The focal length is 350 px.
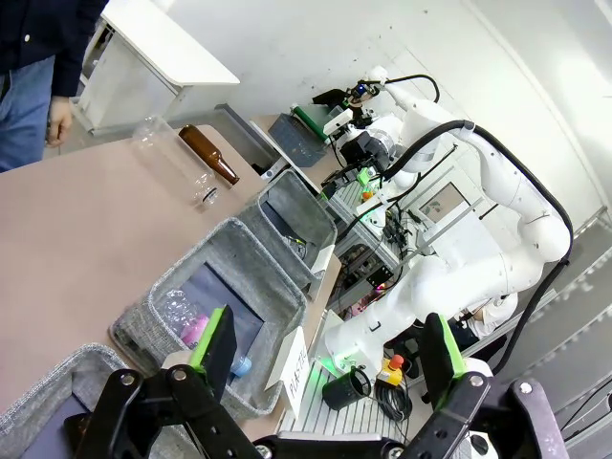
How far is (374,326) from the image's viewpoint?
896 millimetres

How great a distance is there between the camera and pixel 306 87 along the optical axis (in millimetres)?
3263

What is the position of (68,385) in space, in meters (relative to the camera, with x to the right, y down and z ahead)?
(-0.267, 0.170, 0.298)

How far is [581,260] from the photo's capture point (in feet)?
9.956

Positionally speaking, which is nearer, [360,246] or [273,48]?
[360,246]

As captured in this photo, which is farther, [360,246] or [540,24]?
[540,24]

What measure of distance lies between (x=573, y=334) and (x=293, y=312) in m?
3.489

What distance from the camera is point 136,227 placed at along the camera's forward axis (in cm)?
56.6

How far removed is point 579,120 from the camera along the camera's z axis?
262.8cm

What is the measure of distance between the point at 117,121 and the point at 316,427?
87.30 inches

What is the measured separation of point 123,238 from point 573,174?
402.0 cm

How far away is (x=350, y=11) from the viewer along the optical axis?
282.4 centimetres

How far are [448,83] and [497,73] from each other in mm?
524

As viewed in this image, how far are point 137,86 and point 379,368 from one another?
6.976ft

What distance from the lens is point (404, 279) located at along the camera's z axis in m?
0.909

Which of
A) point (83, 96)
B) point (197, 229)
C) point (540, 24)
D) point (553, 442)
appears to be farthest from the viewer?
point (540, 24)

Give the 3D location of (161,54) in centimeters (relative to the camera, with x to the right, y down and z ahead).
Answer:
(-57.3, -71.5, 116.2)

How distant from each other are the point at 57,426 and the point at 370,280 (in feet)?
6.449

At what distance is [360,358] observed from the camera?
0.916 meters

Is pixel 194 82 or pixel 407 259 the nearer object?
pixel 194 82

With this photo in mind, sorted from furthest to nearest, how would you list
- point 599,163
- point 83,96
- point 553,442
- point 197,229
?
1. point 599,163
2. point 83,96
3. point 197,229
4. point 553,442

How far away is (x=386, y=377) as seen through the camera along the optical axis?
0.989m

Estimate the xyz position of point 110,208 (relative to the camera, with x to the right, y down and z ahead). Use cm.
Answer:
(-34.3, -4.5, 54.2)
